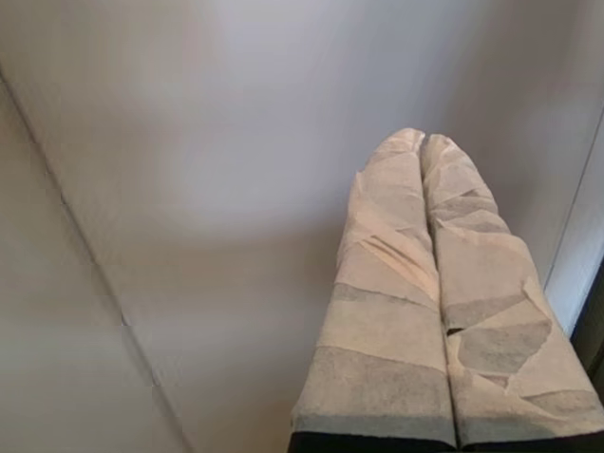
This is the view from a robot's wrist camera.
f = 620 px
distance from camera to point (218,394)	30 in.
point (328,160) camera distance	20 in.
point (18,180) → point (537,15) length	16 in.
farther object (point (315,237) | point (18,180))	Point (315,237).
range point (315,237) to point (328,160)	4 in.
